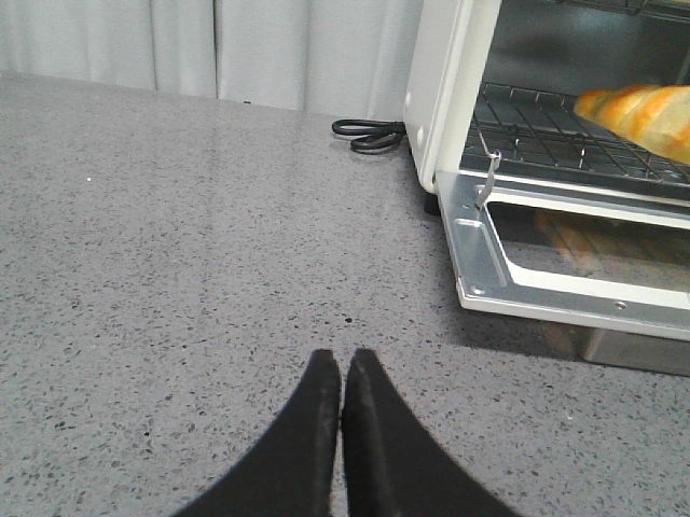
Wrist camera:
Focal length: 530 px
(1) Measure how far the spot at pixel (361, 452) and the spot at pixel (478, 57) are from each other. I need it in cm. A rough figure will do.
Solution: Roughly 32 centimeters.
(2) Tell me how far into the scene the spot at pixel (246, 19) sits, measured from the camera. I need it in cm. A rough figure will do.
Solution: Roughly 60 centimeters.
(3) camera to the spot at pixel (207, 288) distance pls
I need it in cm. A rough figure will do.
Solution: Roughly 30 centimeters.
